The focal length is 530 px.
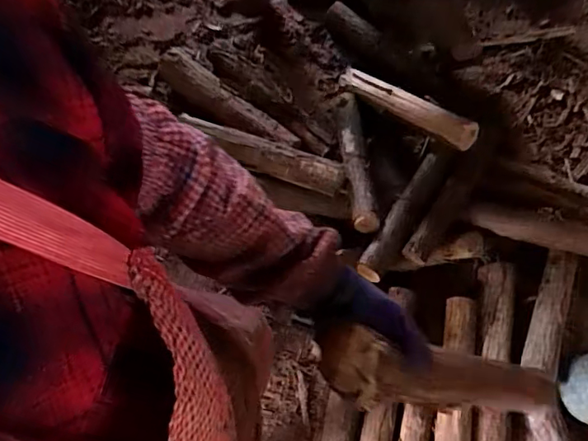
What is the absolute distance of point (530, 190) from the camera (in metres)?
1.47

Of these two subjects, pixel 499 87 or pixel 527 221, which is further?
pixel 499 87

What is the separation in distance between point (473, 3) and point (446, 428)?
136.3 cm

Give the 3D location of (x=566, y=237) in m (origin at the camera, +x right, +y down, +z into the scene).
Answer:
(0.723, 0.047, 1.396)

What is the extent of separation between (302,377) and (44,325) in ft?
4.00

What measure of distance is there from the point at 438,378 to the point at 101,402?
404 mm

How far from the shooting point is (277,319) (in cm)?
143.7

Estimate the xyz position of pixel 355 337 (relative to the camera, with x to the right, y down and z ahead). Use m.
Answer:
(0.056, 0.107, 0.479)

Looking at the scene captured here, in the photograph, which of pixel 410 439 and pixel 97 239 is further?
pixel 410 439

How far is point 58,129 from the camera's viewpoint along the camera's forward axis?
0.778 feet

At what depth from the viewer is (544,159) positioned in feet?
5.51

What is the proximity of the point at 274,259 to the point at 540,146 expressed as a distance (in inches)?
58.44

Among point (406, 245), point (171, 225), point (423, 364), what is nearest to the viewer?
point (171, 225)

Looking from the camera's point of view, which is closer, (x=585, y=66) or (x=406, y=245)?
(x=406, y=245)

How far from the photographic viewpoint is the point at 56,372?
0.717 ft

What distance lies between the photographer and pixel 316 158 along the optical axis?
1.46 metres

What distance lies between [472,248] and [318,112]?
2.198 ft

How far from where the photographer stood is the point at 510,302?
1.38 metres

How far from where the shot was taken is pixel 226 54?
179.3 cm

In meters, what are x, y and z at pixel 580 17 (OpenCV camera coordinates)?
(1.038, -0.731, 1.957)

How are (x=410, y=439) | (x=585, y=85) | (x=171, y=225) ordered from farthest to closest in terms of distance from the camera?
(x=585, y=85)
(x=410, y=439)
(x=171, y=225)

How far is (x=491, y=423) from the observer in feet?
4.00

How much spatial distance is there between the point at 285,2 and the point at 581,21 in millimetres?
1074
